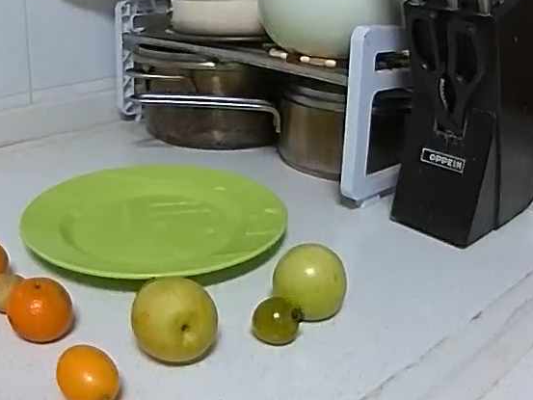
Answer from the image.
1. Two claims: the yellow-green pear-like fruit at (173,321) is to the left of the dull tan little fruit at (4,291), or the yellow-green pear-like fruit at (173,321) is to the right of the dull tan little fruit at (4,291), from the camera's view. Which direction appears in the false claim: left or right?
left
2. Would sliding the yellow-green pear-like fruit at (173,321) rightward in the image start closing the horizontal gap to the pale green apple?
yes
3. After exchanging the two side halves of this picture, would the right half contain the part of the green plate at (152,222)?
yes
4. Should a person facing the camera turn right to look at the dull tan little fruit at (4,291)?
yes
